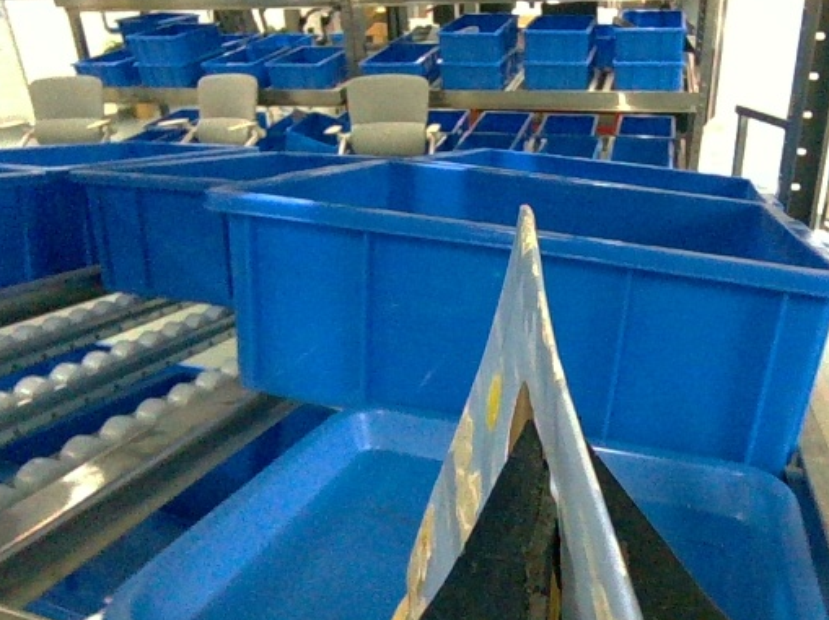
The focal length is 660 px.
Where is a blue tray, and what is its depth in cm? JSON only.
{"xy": [660, 275], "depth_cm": 44.4}
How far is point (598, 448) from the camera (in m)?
0.474
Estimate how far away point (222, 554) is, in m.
0.362
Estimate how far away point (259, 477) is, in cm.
42.1
